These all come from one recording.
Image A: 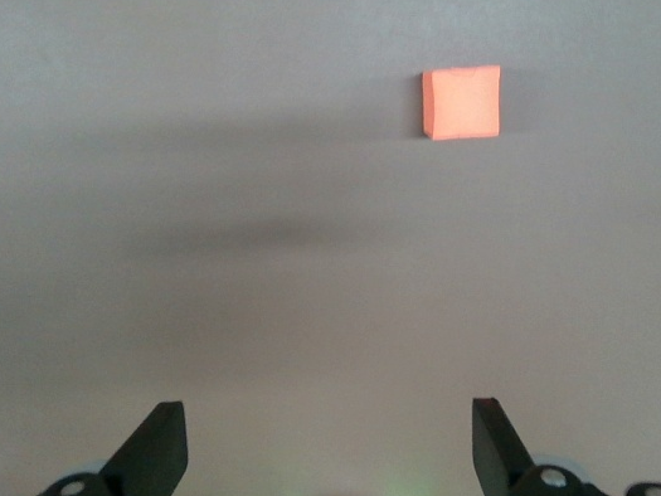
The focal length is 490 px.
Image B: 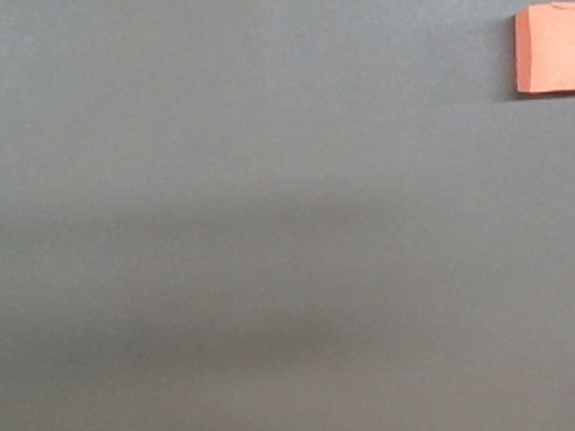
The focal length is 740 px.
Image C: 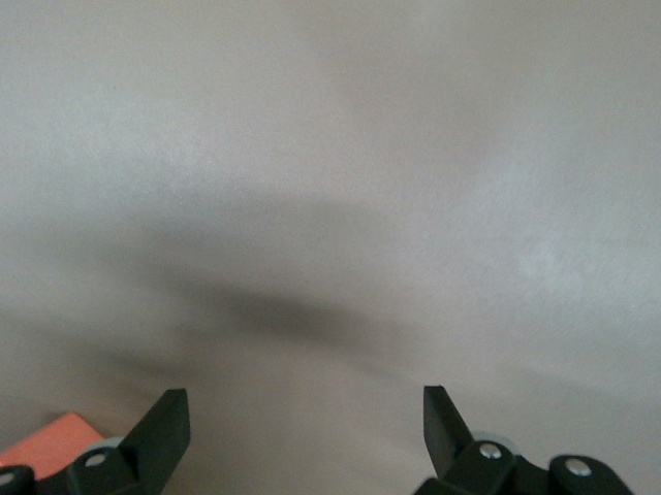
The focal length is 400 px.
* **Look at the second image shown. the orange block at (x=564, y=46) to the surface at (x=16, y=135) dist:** 44 centimetres.
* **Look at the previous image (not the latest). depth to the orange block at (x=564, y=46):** 53 centimetres.
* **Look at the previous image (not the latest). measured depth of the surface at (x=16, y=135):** 66 centimetres.
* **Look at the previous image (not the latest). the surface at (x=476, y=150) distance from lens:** 59 centimetres.
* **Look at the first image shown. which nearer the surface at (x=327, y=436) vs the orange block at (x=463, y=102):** The orange block at (x=463, y=102).
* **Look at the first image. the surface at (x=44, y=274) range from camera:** 58 centimetres.
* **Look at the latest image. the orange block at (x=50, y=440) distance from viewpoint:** 25 centimetres.
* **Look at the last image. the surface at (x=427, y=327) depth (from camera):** 25 centimetres.
